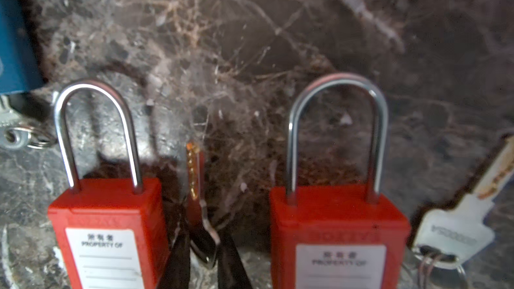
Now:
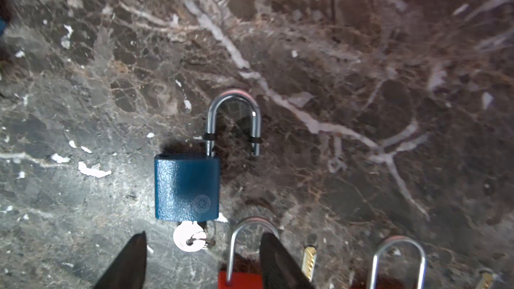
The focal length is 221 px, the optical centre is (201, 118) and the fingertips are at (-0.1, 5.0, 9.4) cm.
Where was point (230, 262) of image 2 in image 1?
[76, 160]
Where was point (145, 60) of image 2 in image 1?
out of view
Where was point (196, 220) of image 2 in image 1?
out of view
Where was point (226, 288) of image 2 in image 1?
[72, 196]
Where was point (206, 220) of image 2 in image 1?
[11, 94]
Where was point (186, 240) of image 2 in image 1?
[5, 133]
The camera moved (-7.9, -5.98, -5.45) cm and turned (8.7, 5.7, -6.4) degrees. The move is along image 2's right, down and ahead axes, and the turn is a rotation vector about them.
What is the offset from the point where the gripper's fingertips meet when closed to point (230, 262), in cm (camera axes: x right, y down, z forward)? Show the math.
Match in image 1: (76, 160)
Lens distortion: small
Without the rotation = (76, 160) rotated by (-8.7, -5.7, 6.4) degrees = (33, 183)
Parallax in x = 33 − 230 = -197 px
Pixels from centre = 33 − 201 = -168 px
Depth = (focal length × move right − pixels from centre × move ahead) / parallax = (221 × (-7.9) − (-168) × (-5.45)) / (-197) = (-1745.9 − 915.6) / (-197) = -2661.5 / (-197) = 13.5 cm
Right of the camera ≈ 1.8 cm
Down from the camera ≈ 8.2 cm
Offset = (right, down, depth) − fingertips = (1.8, 8.2, 13.5) − (-0.1, 5.0, 9.4) = (1.9, 3.2, 4.1) cm
Between the fingers? no
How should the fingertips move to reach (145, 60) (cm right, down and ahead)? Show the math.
Match in image 1: out of view, so can't triangulate
Depth ≈ 12.9 cm
Right of the camera ≈ -3.3 cm
Down from the camera ≈ -3.2 cm
Offset = (right, down, depth) − fingertips = (-3.3, -3.2, 12.9) − (-0.1, 5.0, 9.4) = (-3.2, -8.2, 3.5) cm
Between the fingers? no
